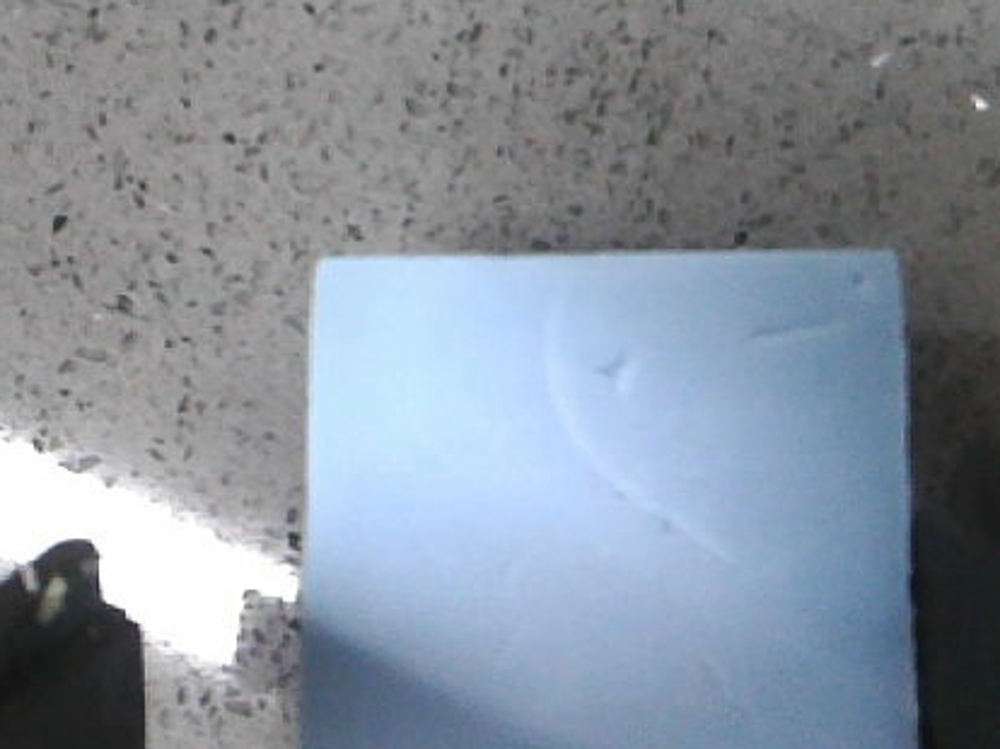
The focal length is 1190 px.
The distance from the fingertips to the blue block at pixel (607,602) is 0.9 cm.
